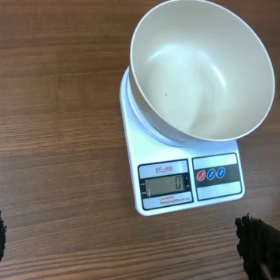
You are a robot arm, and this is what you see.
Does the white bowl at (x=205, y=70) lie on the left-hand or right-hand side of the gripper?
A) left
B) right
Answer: B)
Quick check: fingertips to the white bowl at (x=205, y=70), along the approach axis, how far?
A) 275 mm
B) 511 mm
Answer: A)
